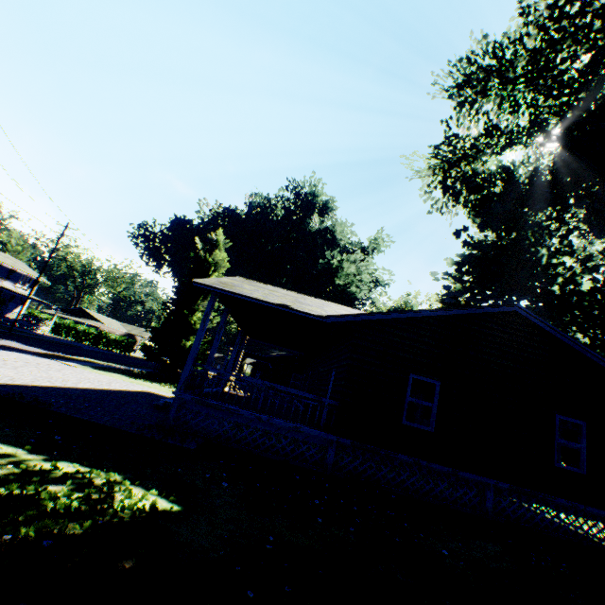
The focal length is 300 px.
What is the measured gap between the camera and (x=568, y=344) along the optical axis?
10156 mm

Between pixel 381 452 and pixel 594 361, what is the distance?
7.83m

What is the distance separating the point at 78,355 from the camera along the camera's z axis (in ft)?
83.3

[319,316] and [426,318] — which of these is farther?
[426,318]

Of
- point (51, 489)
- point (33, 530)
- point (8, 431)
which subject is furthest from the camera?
point (8, 431)

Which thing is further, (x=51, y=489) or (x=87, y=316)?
(x=87, y=316)

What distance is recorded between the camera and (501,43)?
1756 centimetres

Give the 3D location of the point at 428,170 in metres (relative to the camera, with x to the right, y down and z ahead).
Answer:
(8.88, -9.28, 21.28)

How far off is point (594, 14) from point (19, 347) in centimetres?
3405

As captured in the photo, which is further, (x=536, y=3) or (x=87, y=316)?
(x=87, y=316)

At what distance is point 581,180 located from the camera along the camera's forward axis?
15.4 metres

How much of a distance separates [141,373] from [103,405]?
1569 cm

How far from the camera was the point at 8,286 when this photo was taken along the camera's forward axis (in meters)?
44.3

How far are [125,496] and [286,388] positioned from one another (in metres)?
5.63

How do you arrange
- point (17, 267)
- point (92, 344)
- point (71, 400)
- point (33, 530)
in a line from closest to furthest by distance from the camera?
point (33, 530) → point (71, 400) → point (17, 267) → point (92, 344)

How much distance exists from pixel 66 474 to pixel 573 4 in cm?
2813

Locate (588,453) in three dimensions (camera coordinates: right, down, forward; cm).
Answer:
(922, 486, 975)

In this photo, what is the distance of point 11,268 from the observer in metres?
44.7

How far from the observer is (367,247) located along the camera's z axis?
57.8 meters

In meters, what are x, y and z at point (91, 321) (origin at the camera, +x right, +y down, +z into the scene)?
(-45.35, 4.16, 64.94)

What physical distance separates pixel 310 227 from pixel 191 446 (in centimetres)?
5427

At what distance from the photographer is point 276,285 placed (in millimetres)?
43438

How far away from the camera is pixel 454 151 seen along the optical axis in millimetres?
17234
